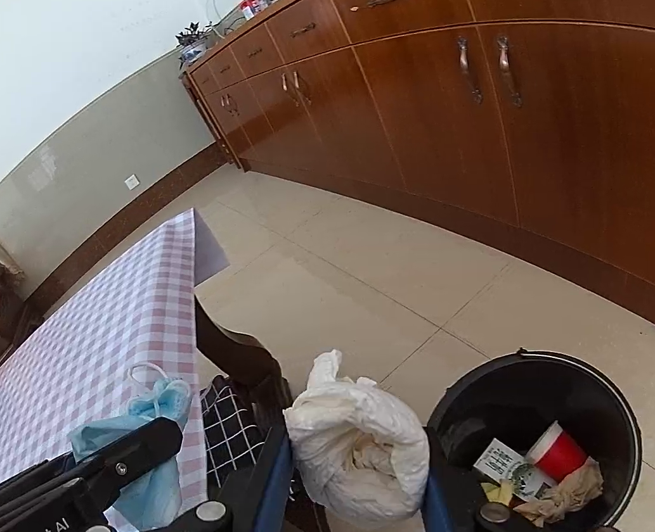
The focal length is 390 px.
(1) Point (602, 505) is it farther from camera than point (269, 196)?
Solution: nope
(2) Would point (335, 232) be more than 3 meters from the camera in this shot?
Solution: nope
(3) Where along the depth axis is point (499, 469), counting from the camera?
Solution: Close to 0.42 meters.
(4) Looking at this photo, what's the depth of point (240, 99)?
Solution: 1.67 meters, roughly.
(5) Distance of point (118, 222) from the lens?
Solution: Approximately 2.53 meters.
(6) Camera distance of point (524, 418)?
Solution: It's 0.45 meters away.
